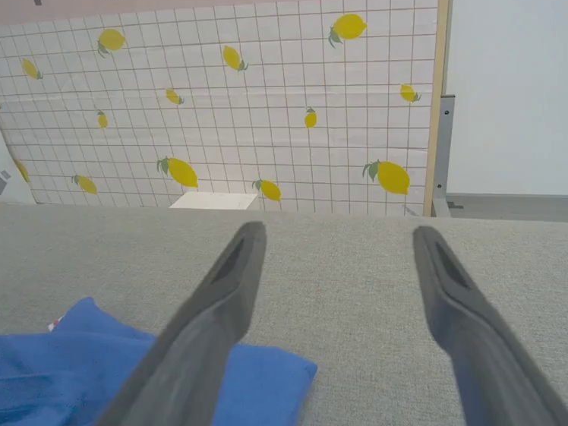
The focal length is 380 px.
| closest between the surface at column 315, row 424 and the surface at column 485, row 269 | The surface at column 315, row 424. |
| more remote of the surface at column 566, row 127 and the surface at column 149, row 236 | The surface at column 566, row 127. |
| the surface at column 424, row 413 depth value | 21.7 centimetres. |
